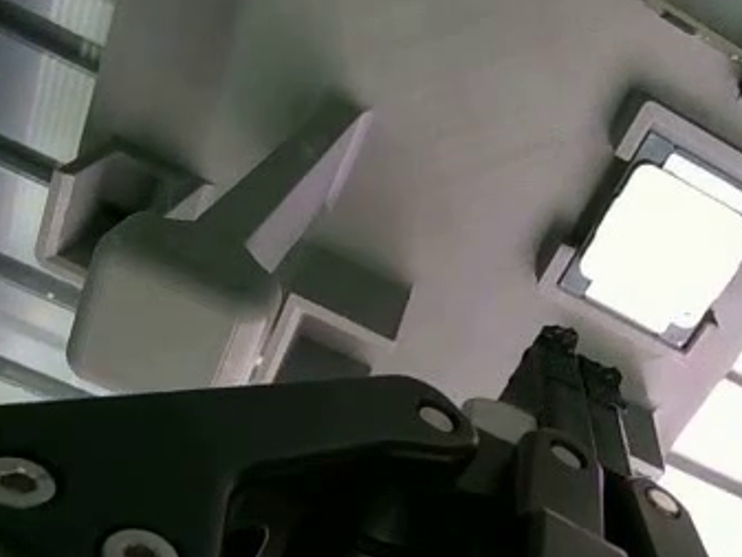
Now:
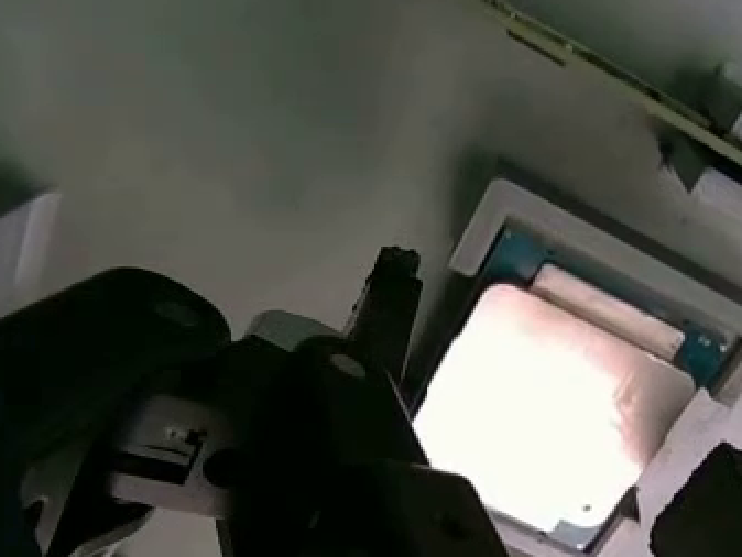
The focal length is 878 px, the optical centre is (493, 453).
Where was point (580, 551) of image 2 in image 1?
[679, 347]
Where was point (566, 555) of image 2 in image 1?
[670, 350]
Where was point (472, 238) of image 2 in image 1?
[630, 138]
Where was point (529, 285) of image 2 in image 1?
[662, 166]
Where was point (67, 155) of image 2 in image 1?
[383, 86]
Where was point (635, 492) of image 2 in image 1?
[713, 309]
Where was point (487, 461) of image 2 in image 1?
[628, 280]
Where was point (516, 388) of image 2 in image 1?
[650, 230]
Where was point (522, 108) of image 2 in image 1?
[661, 61]
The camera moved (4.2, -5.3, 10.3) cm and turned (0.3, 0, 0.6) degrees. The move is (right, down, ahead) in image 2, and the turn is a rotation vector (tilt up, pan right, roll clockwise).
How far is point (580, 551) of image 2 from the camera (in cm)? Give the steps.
Match in image 1: (679, 347)
Lens distortion: small
Corrected for the turn = (679, 347) rotated by (-0.3, 0, -0.6) degrees = (678, 350)
Disparity in y = 350 - 551 = -201 px
Pixels from centre = 350 - 453 = -103 px
Depth = (focal length * move down - pixels from centre * move ahead) / disparity = (878 * (-5.3) - (-103) * 10.3) / (-201) = (-4653.4 - (-1060.9)) / (-201) = -3592.5 / (-201) = 17.9 cm
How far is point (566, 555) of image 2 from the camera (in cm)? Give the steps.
Match in image 1: (670, 350)
Lens distortion: small
Corrected for the turn = (670, 350) rotated by (-0.3, 0, -0.6) degrees = (669, 353)
Disparity in y = 353 - 555 = -202 px
Pixels from centre = 353 - 453 = -100 px
Depth = (focal length * move down - pixels from centre * move ahead) / disparity = (878 * (-5.3) - (-100) * 10.3) / (-202) = (-4653.4 - (-1030)) / (-202) = -3623.4 / (-202) = 17.9 cm
